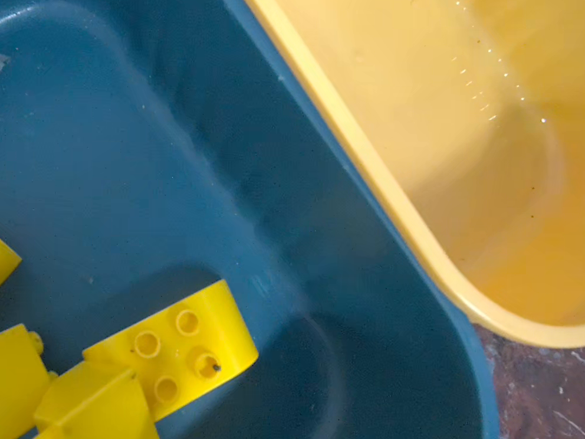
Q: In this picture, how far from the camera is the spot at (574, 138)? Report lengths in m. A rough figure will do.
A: 0.24 m
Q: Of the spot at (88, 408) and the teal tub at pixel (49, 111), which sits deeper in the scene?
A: the teal tub at pixel (49, 111)
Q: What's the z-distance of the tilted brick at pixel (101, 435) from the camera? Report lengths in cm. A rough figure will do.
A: 11 cm
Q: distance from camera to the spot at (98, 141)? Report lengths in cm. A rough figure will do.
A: 16 cm
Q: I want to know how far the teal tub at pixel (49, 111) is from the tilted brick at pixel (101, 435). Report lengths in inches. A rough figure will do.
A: 5 in
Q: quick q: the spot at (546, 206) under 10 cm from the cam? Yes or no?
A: no
